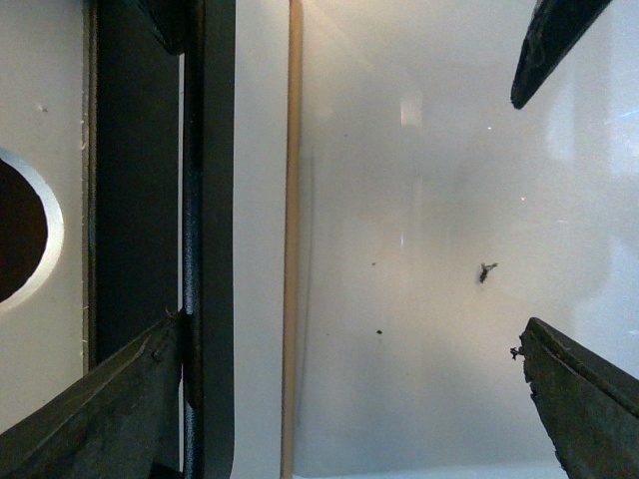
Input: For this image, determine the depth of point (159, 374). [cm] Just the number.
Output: 8.2
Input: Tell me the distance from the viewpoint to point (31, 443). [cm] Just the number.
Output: 6.1
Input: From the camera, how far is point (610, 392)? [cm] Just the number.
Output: 7.3
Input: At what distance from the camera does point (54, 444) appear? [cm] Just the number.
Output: 6.1
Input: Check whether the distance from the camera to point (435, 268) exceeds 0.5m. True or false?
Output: False
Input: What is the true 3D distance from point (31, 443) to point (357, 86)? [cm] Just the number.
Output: 24.5
